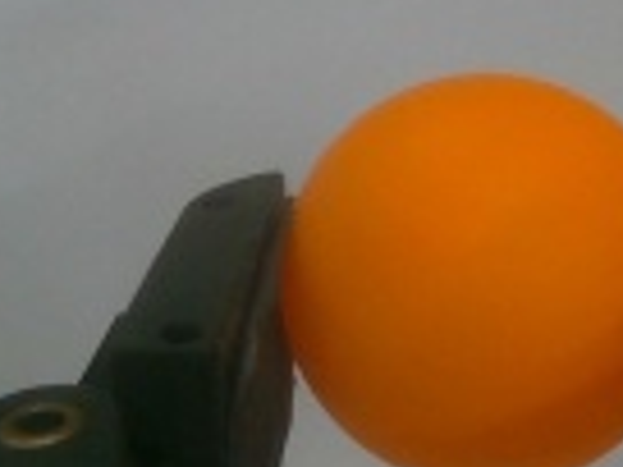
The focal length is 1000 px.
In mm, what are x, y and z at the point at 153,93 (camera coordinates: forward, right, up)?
(228, -35, 32)

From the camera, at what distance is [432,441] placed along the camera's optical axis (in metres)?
0.076

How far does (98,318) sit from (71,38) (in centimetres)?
7.1

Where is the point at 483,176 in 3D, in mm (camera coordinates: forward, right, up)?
(72, 13, 4)

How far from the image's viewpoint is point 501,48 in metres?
0.249

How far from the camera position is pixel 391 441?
0.265 feet

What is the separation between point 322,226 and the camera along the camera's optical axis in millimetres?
78

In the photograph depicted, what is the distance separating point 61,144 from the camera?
21.8cm

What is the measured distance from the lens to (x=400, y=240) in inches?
2.84

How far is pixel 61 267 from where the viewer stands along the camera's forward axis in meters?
0.203

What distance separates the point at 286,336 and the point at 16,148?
0.141m

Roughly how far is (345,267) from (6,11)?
183 millimetres

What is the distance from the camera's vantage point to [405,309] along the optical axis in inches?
2.85

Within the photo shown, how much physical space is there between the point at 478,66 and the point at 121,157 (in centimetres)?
9.1

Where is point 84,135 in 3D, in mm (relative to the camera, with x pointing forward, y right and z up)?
(220, -49, 22)

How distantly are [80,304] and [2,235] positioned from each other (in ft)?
0.073

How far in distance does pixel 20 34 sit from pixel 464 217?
0.183 m

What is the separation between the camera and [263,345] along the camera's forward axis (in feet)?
0.271
